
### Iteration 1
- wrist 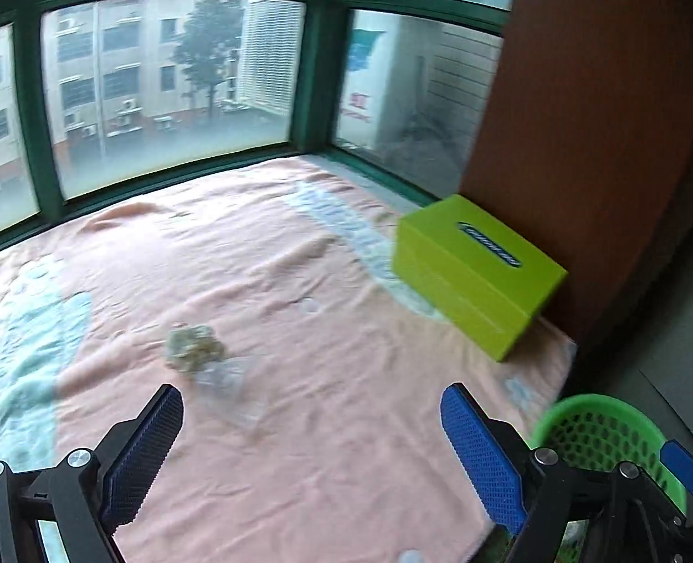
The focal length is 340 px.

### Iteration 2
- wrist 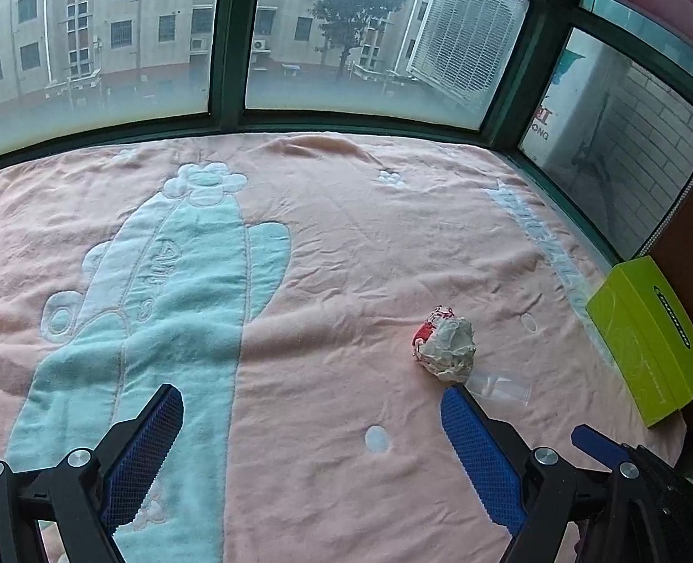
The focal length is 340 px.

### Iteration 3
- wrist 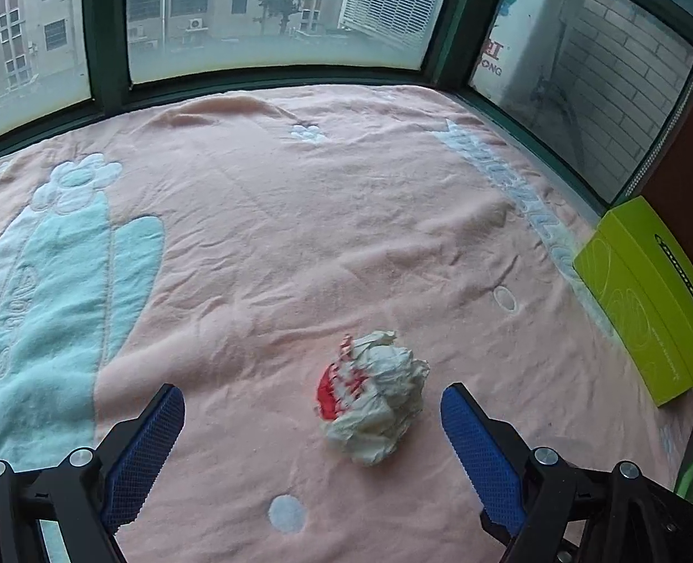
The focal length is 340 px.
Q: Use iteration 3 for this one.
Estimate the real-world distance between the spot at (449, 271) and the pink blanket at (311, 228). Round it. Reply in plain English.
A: It comes to 0.12 meters.
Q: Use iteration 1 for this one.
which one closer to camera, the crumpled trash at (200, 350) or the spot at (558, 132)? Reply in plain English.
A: The crumpled trash at (200, 350) is in front.
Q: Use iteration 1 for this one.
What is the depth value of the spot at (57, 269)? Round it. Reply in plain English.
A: I'd say 0.37 meters.
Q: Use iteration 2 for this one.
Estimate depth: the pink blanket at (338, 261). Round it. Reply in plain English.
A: Estimated at 0.33 meters.
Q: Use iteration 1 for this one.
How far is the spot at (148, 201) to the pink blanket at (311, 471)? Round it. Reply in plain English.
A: Somewhere around 0.51 meters.
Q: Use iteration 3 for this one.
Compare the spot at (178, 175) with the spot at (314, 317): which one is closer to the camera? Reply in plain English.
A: The spot at (314, 317).
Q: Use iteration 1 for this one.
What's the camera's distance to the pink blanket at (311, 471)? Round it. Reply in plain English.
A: The pink blanket at (311, 471) sits about 0.26 meters away.
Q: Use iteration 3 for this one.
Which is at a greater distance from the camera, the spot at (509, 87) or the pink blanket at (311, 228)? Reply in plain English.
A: My answer is the spot at (509, 87).
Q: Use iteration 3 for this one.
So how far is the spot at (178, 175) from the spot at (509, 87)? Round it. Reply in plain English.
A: The distance is about 0.87 meters.
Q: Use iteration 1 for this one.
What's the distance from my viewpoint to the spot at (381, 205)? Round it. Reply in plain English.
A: Depth: 0.65 meters.
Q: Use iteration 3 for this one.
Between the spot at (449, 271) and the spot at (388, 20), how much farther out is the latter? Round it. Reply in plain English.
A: That's about 0.21 meters.
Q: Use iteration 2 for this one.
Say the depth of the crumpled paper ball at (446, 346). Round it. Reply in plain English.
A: Depth: 0.23 meters.
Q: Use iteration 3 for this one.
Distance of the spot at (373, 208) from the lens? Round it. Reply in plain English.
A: 0.30 meters or so.
